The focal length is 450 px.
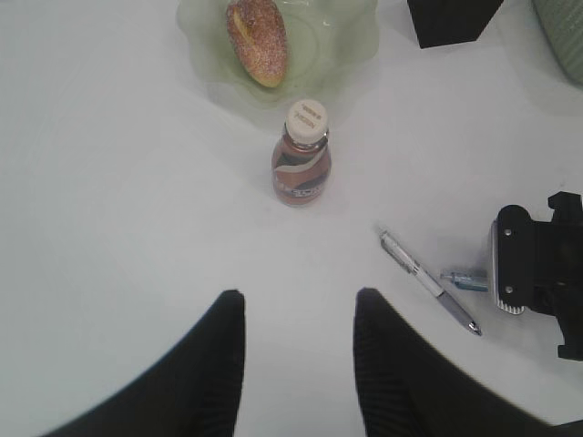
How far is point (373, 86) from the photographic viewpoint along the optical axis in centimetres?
53.0

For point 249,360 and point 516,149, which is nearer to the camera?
point 249,360

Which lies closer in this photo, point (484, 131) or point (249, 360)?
point (249, 360)

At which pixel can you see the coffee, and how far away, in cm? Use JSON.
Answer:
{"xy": [301, 164], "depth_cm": 38.2}

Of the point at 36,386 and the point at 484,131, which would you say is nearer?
the point at 36,386

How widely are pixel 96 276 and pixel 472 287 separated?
0.38 m

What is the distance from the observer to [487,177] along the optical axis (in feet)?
1.65

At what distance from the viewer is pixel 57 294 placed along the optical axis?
0.46 m

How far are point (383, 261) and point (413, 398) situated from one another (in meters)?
0.41

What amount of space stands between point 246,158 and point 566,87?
1.270ft

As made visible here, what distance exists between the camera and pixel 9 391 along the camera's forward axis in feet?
1.42

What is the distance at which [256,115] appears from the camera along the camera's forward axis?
1.688 ft

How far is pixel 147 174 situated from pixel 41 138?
12.5 cm

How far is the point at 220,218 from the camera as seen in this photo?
48.1 cm

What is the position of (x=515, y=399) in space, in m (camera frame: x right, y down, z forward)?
(0.218, 0.191, 0.442)

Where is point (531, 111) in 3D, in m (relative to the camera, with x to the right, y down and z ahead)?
(0.278, -0.107, 0.526)

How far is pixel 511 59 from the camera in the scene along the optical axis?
54.4 centimetres

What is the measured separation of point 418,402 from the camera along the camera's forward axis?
7.0cm
